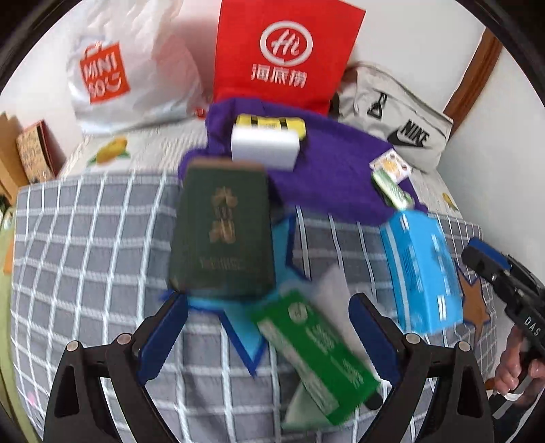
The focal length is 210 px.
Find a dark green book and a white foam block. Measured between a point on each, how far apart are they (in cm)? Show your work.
Dark green book: pixel (222, 240), depth ≈ 14.8 cm
White foam block: pixel (273, 148), depth ≈ 23.3 cm
Gap in the image plane ≈ 11.4 cm
Depth gap = 23.3 - 14.8 = 8.5 cm
Total distance = √(gap in the image plane² + depth gap²) = √(11.4² + 8.5²) = 14.2 cm
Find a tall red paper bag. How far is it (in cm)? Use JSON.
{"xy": [260, 62], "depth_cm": 26.0}
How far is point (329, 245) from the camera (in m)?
0.24
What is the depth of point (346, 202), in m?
0.24
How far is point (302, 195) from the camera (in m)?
0.23
